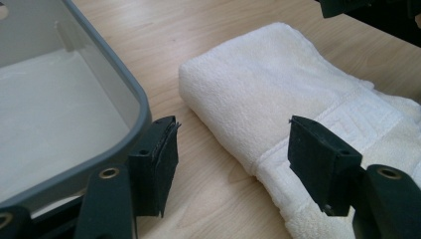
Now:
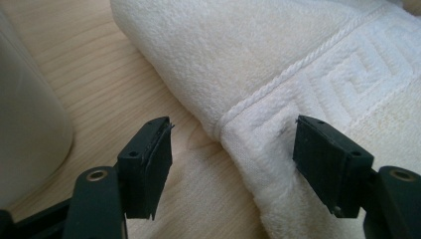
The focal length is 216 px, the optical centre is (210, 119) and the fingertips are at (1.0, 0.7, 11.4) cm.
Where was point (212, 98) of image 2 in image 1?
[251, 148]
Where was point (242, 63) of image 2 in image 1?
[268, 127]
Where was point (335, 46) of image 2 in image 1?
[325, 118]
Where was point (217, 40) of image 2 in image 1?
[253, 113]
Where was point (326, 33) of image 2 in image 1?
[318, 110]
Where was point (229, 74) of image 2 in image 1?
[260, 134]
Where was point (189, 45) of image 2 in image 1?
[235, 116]
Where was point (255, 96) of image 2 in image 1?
[276, 147]
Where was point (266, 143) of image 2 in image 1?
[285, 175]
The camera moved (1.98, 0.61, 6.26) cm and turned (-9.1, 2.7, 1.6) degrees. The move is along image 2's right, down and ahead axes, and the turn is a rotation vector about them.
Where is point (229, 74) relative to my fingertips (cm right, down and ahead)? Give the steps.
In image 1: (260, 134)
Lens distortion: small
Corrected for the turn = (260, 134) rotated by (9.1, -2.7, -1.6) degrees = (249, 98)
Shift in y = 98 - 74 = 24 px
Pixels from centre = 98 - 119 = -21 px
Depth = (focal length × move down - pixels from centre × move ahead) / shift = (216 × 0.61 - (-21) × 6.26) / 24 = (131.76 - (-131.46)) / 24 = 263.22 / 24 = 11.0 cm
Right of the camera = (x - centre x) × depth / focal length = (229 - 210) × 11.0 / 216 = 1.0 cm
Down from the camera = (y - centre y) × depth / focal length = (74 - 119) × 11.0 / 216 = -2.3 cm
From the fingertips = (right, down, depth) - fingertips = (1.0, -2.3, 11.0) - (1.0, 0.7, 11.4) = (0.0, -3.0, -0.4) cm
Between the fingers? no
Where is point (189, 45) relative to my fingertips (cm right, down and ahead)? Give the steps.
In image 1: (235, 116)
Lens distortion: small
Corrected for the turn = (235, 116) rotated by (9.1, -2.7, -1.6) degrees = (224, 81)
Shift in y = 81 - 45 = 36 px
Pixels from centre = 81 - 119 = -38 px
Depth = (focal length × move down - pixels from centre × move ahead) / shift = (216 × 0.61 - (-38) × 6.26) / 36 = (131.76 - (-237.88)) / 36 = 369.64 / 36 = 10.3 cm
Right of the camera = (x - centre x) × depth / focal length = (189 - 210) × 10.3 / 216 = -1.0 cm
Down from the camera = (y - centre y) × depth / focal length = (45 - 119) × 10.3 / 216 = -3.5 cm
From the fingertips = (right, down, depth) - fingertips = (-1.0, -3.5, 10.3) - (1.0, 0.7, 11.4) = (-2.0, -4.2, -1.1) cm
Between the fingers? no
